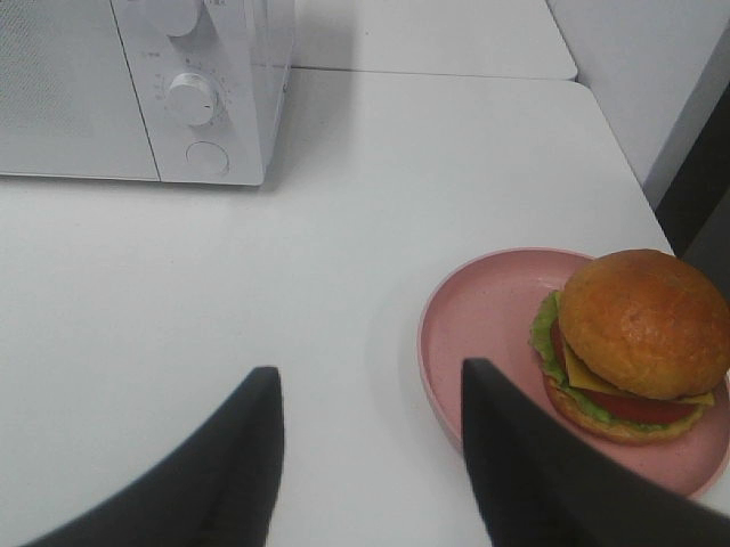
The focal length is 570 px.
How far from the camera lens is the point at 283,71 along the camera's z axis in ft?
1.972

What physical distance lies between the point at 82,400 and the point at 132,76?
24.0 cm

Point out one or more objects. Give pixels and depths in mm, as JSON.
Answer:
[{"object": "pink plate", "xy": [479, 313], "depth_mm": 434}, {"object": "burger", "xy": [634, 341], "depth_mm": 320}]

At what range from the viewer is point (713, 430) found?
35.8 cm

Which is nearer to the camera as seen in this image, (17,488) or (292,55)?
(17,488)

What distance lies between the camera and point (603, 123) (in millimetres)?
632

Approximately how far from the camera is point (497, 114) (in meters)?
0.637

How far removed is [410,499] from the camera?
1.132ft

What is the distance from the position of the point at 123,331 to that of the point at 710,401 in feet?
1.294

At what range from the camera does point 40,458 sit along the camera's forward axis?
356 millimetres

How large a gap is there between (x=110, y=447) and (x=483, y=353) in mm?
255

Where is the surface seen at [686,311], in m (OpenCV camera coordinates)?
(0.177, 0.033, 0.319)

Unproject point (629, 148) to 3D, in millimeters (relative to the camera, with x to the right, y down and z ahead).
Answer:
(273, -108, 596)

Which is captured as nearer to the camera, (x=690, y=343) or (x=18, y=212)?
(x=690, y=343)

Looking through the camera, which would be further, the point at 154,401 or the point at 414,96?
the point at 414,96

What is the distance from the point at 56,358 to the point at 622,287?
377 mm

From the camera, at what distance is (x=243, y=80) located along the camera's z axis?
0.440m

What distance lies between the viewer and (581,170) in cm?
57.3
